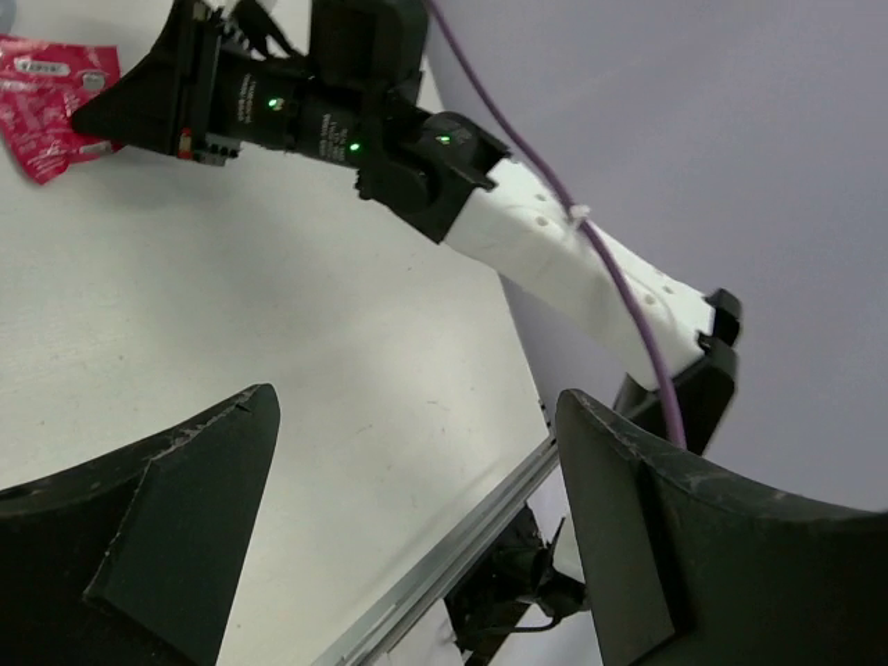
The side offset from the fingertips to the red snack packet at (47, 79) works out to 0.27 meters left.
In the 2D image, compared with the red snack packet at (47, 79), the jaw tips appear lower.
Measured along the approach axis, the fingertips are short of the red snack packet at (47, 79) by 0.30 meters.
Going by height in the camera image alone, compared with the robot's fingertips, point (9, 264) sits higher.
